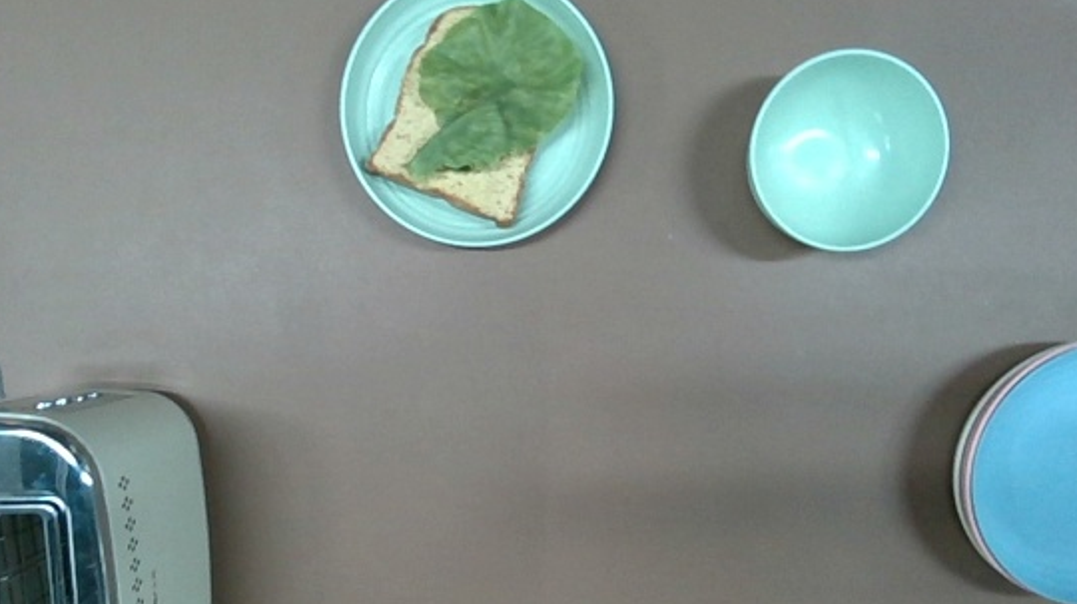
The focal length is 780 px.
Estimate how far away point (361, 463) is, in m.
0.619
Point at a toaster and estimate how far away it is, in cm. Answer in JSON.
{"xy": [68, 495], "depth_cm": 45.1}
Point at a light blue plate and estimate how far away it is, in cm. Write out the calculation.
Location: (569, 156)
Endpoints: (342, 106), (613, 106)
Span in pixels = 613 − 342 = 271 px
True span ≈ 19.9 cm
Distance from the camera = focal length × true span / span in pixels = 780 × 19.9 / 271 = 57.3 cm
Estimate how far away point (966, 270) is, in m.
0.583
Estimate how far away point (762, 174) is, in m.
0.558
